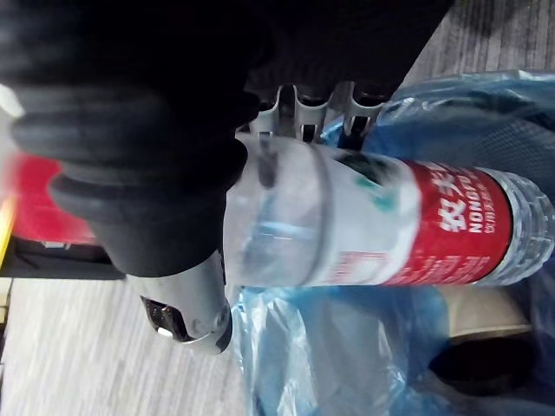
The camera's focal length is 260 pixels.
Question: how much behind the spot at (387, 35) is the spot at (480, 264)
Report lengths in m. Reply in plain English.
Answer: The gap is 0.05 m.

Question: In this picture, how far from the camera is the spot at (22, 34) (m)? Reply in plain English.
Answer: Close to 0.04 m.

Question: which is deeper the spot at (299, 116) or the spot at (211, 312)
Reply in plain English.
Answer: The spot at (299, 116) is deeper.

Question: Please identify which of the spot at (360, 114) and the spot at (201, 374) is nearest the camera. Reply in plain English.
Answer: The spot at (360, 114) is nearer.

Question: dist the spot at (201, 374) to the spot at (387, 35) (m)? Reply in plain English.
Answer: I get 0.70 m.

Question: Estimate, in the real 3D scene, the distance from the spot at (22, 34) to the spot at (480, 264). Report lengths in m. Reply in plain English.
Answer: About 0.15 m apart.

